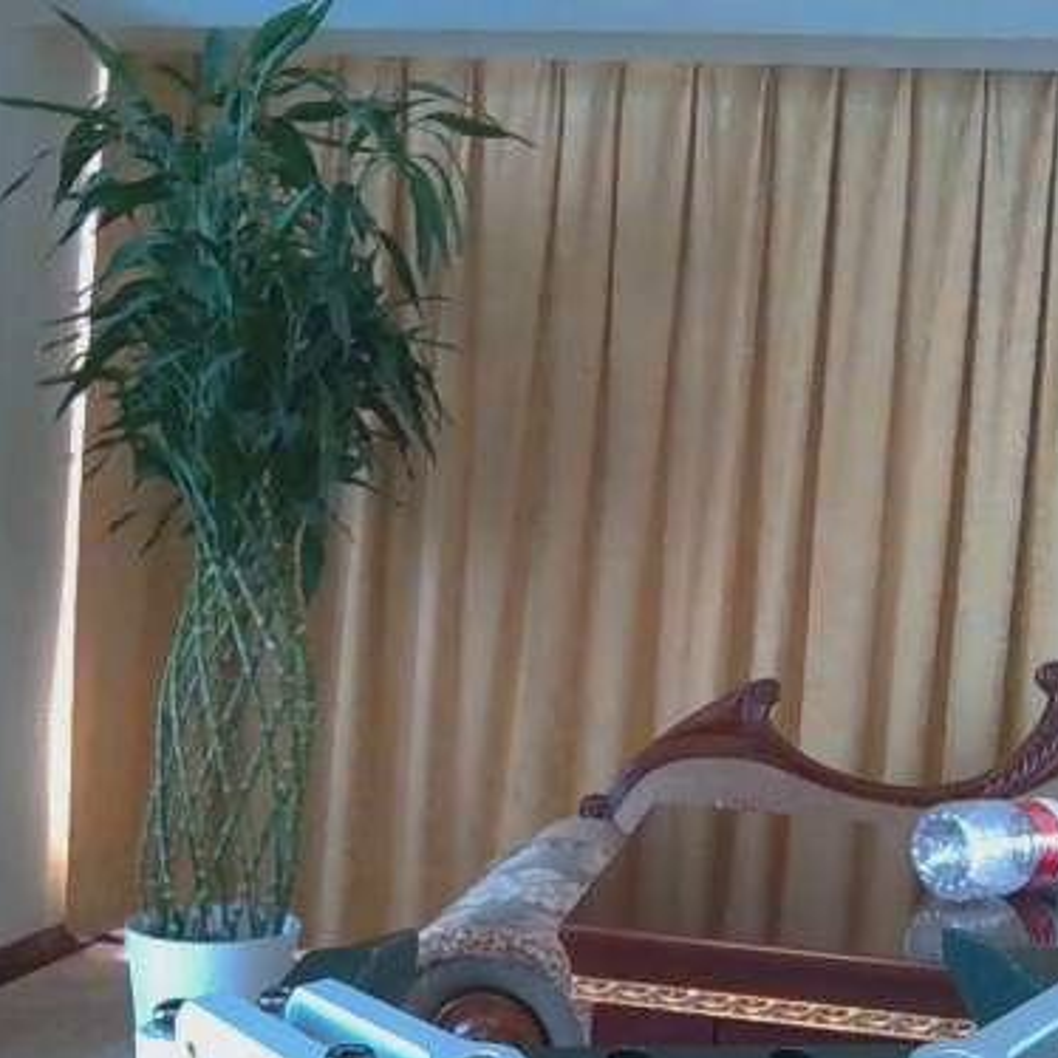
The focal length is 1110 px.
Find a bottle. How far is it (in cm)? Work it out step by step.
Position in the image: (977, 850)
Edge pixels: (1019, 802), (1023, 889)
Apparent span = sqrt((1023 - 1019)^2 + (889 - 802)^2) = 87 px
Real span: about 5.7 cm
Depth = focal length * real span / apparent span = 1110 * 5.7 / 87 = 72.7 cm
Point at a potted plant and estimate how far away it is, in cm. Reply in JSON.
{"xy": [261, 352], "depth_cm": 199.5}
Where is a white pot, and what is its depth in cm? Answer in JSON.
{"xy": [173, 968], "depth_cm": 203.2}
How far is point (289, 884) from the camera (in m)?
2.211
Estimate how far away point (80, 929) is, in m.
2.910
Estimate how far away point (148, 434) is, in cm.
213.5
